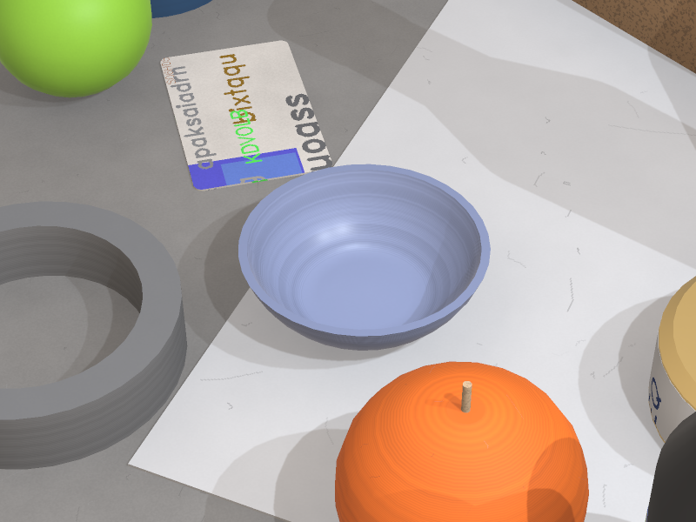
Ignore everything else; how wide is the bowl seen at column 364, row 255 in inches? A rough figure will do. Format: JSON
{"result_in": 3}

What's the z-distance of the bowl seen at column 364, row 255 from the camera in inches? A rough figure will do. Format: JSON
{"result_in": 23}

